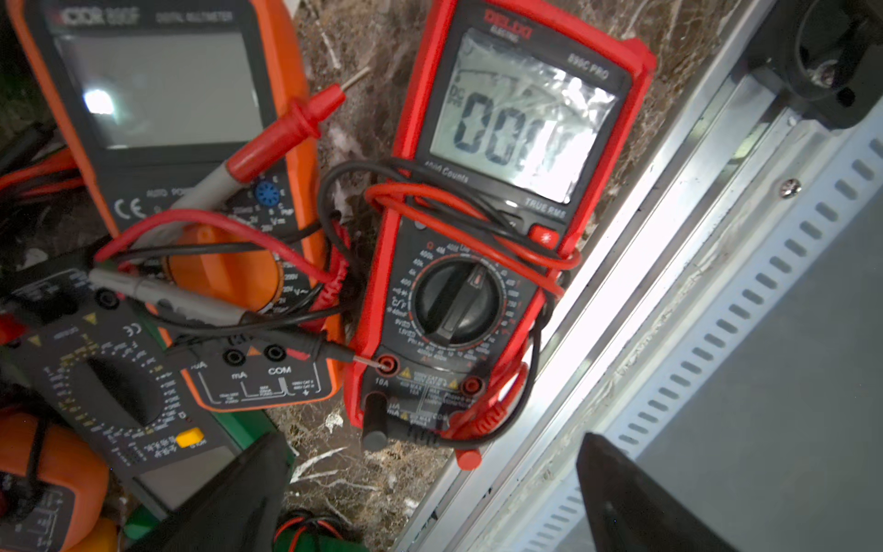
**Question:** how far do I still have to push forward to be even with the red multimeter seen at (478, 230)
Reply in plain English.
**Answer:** 0.046 m or so.

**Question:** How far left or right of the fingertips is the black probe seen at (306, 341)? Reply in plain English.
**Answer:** 0.052 m left.

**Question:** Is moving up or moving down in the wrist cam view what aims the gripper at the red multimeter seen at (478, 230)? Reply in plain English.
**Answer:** Shift up.

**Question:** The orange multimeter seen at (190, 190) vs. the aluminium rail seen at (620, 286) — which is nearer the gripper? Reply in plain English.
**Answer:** It's the orange multimeter.

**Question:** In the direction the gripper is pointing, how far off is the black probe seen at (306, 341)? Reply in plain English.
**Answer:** 0.041 m ahead.

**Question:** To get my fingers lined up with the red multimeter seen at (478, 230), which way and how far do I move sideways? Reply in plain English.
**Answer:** 0.017 m right, roughly.

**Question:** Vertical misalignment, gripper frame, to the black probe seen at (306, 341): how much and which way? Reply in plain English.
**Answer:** Move 0.007 m up.

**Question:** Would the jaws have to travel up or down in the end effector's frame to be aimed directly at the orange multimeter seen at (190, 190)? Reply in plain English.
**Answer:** Go up.

